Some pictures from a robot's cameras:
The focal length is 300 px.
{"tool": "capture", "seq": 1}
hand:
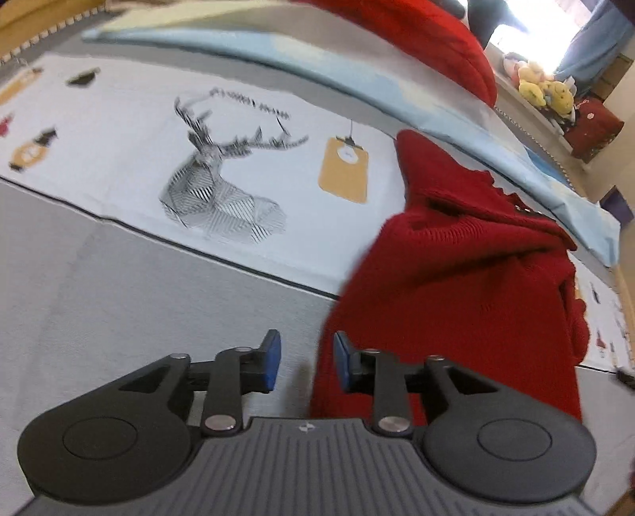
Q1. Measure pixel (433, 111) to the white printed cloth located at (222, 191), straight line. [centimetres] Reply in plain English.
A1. The distance separating pixel (433, 111) and the white printed cloth located at (222, 191) is roughly 51.2 cm.

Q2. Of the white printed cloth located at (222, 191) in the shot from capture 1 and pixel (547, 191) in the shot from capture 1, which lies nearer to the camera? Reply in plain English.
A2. The white printed cloth located at (222, 191) in the shot from capture 1 and pixel (547, 191) in the shot from capture 1 differ in depth, and the closer of them is the white printed cloth located at (222, 191) in the shot from capture 1.

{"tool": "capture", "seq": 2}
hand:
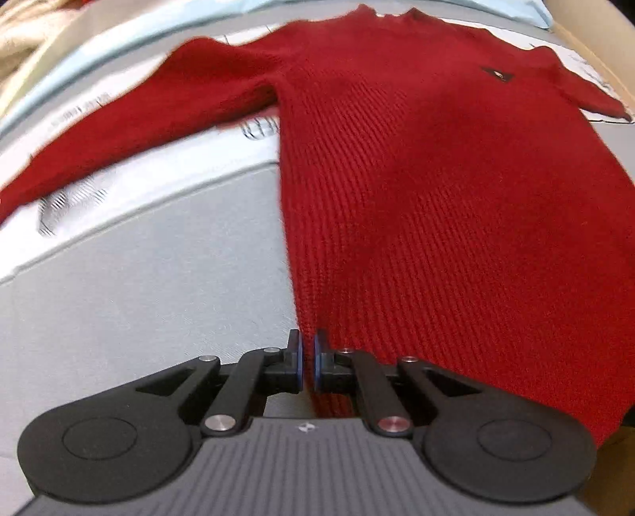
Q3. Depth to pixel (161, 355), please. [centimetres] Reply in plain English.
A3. In camera coordinates, pixel (161, 355) has a depth of 17.3 cm.

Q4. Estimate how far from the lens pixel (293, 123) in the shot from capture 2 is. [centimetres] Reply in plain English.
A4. The depth at pixel (293, 123) in the shot from capture 2 is 23.8 cm.

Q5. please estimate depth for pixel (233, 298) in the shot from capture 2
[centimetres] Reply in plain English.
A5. The distance between the camera and pixel (233, 298) in the shot from capture 2 comes out to 18.7 cm.

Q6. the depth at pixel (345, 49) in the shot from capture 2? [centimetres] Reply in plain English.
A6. Pixel (345, 49) in the shot from capture 2 lies at roughly 30.1 cm from the camera.

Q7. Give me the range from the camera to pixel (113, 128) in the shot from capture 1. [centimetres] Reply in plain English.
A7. Seen from the camera, pixel (113, 128) in the shot from capture 1 lies at a depth of 28.1 cm.

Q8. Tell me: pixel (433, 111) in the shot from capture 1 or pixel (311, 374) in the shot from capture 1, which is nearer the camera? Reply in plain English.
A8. Of pixel (311, 374) in the shot from capture 1 and pixel (433, 111) in the shot from capture 1, the one nearer the lens is pixel (311, 374) in the shot from capture 1.

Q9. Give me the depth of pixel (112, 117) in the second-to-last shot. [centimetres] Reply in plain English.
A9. From the lens, pixel (112, 117) in the second-to-last shot is about 28.8 cm away.

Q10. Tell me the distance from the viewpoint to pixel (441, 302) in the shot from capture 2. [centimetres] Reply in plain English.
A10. From the lens, pixel (441, 302) in the shot from capture 2 is about 16.9 cm away.

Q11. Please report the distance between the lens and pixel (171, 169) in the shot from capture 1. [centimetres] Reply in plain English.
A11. The z-distance from the camera to pixel (171, 169) in the shot from capture 1 is 28.0 cm.

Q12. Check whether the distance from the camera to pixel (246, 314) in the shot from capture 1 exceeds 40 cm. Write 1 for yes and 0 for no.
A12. 0

